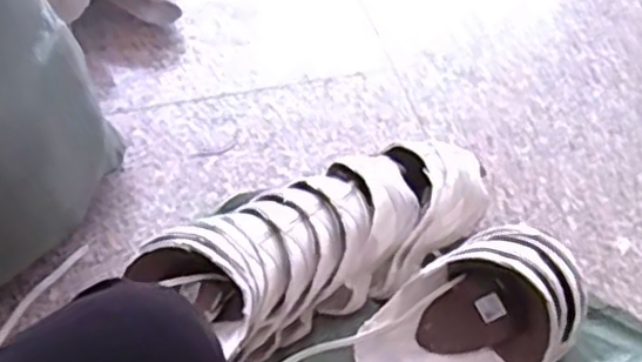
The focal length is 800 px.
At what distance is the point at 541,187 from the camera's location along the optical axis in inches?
42.70

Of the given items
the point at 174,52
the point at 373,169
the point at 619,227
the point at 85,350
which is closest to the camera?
the point at 85,350

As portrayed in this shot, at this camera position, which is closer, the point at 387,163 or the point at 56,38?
the point at 56,38

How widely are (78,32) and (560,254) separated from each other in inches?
29.97

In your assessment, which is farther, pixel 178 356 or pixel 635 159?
pixel 635 159

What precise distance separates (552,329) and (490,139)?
0.37m

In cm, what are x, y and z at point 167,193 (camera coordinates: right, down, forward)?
(-19.8, 1.6, 102.5)

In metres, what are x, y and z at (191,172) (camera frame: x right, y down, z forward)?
(-0.170, -0.012, 1.047)

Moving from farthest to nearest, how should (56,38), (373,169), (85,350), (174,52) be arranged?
(174,52), (373,169), (56,38), (85,350)

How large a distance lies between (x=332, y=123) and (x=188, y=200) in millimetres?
240

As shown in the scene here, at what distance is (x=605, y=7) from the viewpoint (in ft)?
4.36

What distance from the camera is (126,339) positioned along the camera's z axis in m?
0.40

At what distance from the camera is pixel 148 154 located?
3.476ft

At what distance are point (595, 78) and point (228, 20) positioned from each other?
0.57 metres

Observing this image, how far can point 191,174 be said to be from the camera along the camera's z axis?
1045mm

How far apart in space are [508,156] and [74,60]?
58.8cm

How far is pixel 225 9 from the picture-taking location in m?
1.29

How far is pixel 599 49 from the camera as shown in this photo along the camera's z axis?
1263 mm

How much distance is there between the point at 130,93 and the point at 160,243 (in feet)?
1.21

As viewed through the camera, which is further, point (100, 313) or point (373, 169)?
point (373, 169)

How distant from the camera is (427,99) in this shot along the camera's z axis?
1175 millimetres

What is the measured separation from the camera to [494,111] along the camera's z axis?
1165mm

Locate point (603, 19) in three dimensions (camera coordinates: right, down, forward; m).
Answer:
(0.455, -0.260, 1.310)
